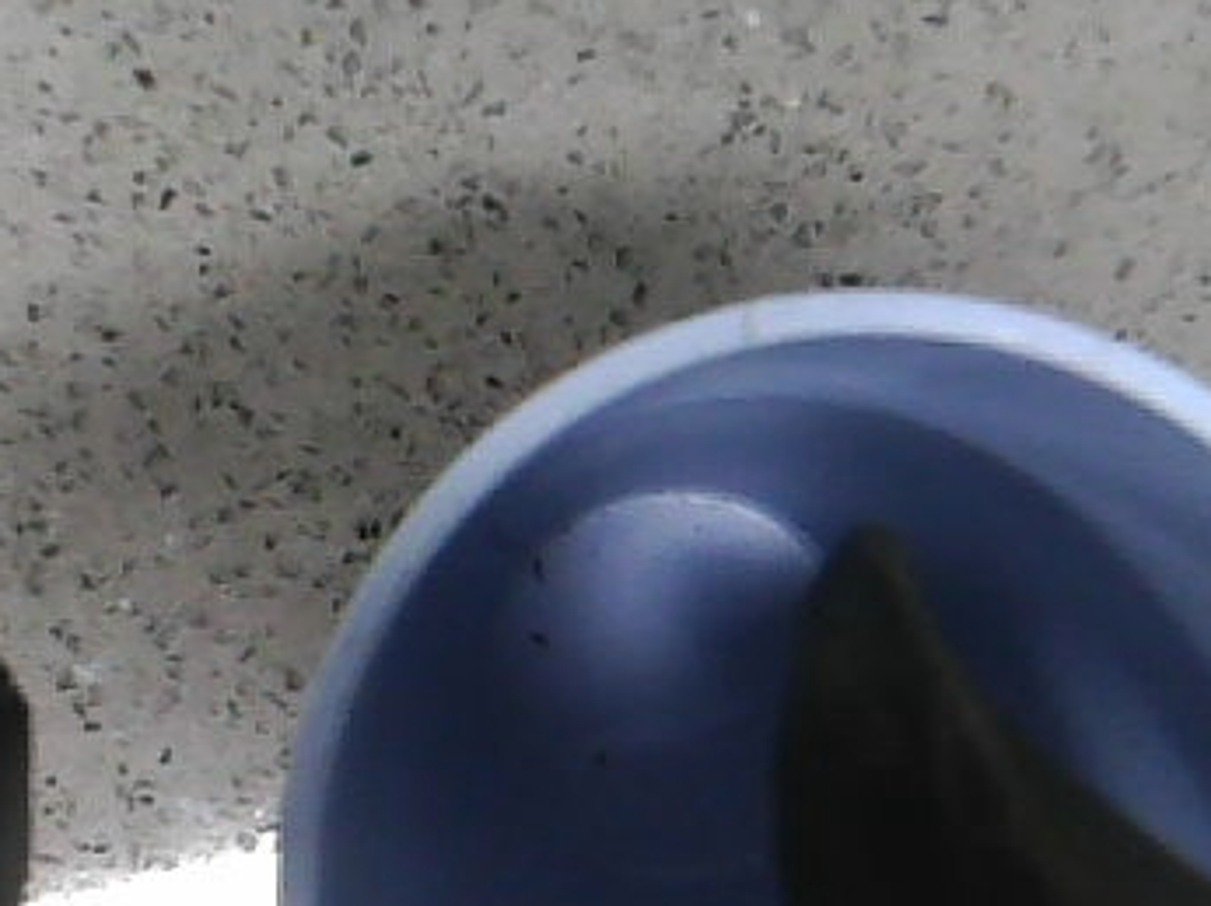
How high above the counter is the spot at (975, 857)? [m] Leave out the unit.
0.125
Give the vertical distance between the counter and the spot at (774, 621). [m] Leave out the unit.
0.000
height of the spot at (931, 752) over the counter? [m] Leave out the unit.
0.120
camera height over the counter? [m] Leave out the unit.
0.220
